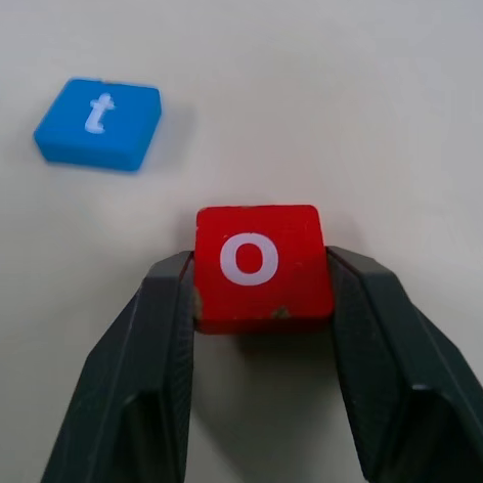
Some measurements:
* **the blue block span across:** 32 millimetres
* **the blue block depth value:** 118 millimetres
